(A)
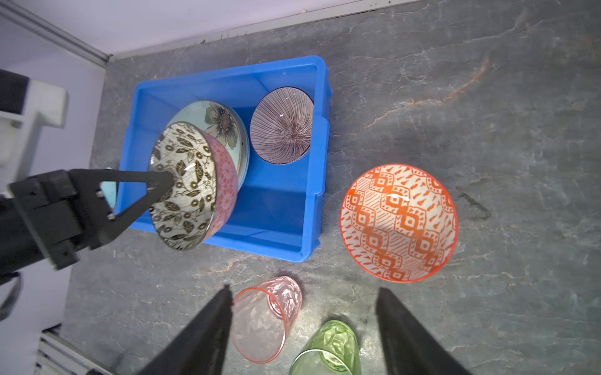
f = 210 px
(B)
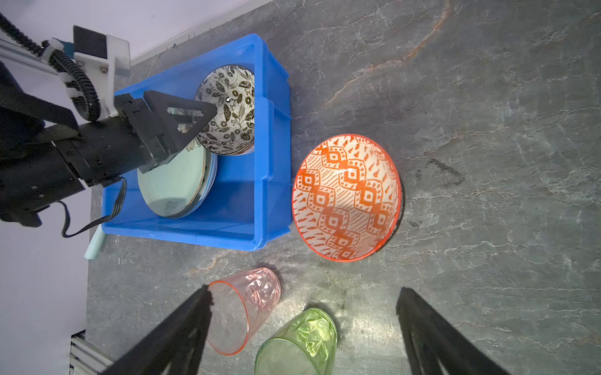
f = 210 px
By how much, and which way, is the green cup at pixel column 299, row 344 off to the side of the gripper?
Left 0.003m
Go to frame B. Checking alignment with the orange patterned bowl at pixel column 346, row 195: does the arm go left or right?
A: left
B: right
B
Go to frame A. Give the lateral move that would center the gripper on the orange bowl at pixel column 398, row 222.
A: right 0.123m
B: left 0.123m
A
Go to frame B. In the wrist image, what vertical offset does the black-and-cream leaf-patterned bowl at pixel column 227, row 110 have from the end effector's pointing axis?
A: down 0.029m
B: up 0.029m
B
